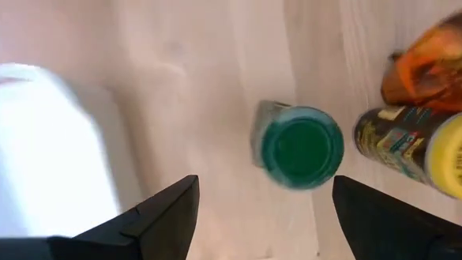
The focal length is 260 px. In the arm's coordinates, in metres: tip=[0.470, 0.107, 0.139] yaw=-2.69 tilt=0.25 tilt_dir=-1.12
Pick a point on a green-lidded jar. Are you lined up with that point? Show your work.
Green-lidded jar: pixel (300, 148)
Spot straight below the gripper: (263, 176)
Gap right in the image ≈ 0.018 m
Gap up in the image ≈ 0.015 m
Image right, in the arm's axes = (cos(yaw), sin(yaw)) = (cos(-2.69), sin(-2.69)) = (-0.900, -0.436)
Image up, in the arm's axes = (-sin(yaw), cos(yaw)) = (0.436, -0.900)
Move = gap right × image right + gap up × image up = 0.018 × (-0.900, -0.436) + 0.015 × (0.436, -0.900) = (-0.010, -0.021) m
Target = tip + move = (0.470, 0.107) + (-0.010, -0.021) = (0.460, 0.086) m
Distance to move = √((-0.010)² + (-0.021)²) = 0.023 m
Lined up (within 0.02 m)? 0.023 ≥ 0.02, so no
